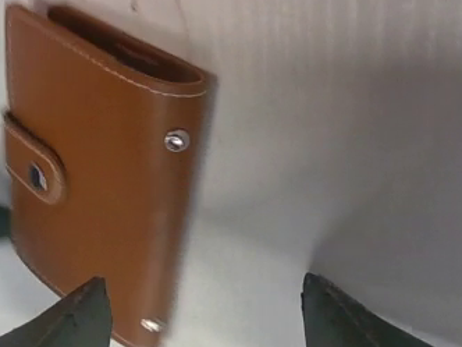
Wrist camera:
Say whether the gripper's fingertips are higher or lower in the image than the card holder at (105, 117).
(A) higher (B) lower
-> (B)
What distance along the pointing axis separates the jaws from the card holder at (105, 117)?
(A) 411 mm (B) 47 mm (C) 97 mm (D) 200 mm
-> (B)
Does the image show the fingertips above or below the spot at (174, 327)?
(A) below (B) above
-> (B)
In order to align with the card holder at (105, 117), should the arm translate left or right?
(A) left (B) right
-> (A)
